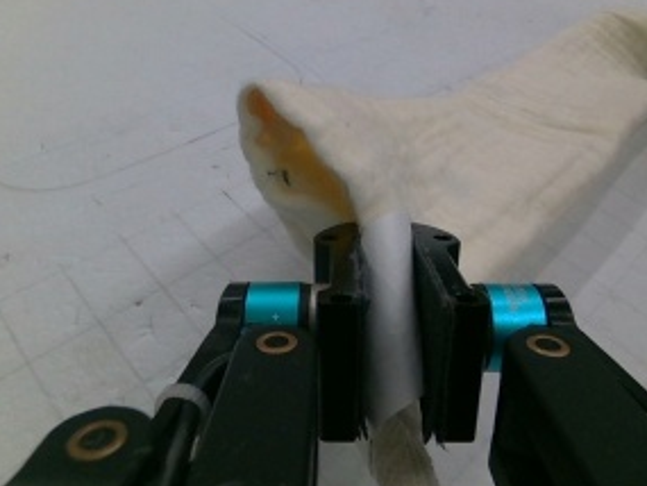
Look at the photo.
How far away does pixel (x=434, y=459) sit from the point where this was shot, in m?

0.12 m

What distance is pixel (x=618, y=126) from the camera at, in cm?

23 cm

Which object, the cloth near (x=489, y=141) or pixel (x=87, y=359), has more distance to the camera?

the cloth near (x=489, y=141)

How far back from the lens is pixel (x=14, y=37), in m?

0.24 m

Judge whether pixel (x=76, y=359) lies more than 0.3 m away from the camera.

nope

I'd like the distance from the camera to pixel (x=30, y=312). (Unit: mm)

140 mm

